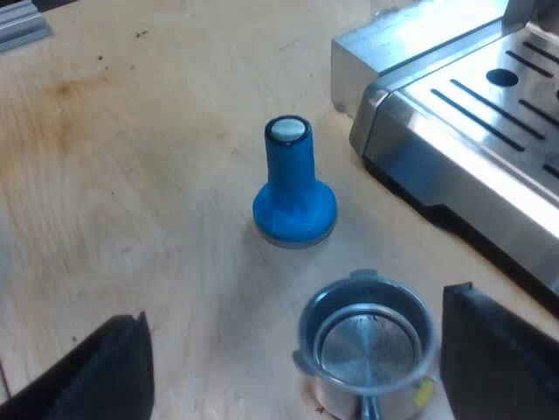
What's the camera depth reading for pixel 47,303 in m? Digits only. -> 0.299
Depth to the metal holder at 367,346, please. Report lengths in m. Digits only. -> 0.248
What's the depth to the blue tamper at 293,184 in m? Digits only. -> 0.290
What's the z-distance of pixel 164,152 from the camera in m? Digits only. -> 0.377
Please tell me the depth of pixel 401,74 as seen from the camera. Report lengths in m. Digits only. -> 0.329
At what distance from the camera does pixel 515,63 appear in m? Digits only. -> 0.324
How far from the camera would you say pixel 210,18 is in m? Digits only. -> 0.496
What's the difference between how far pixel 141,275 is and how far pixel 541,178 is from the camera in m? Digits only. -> 0.046
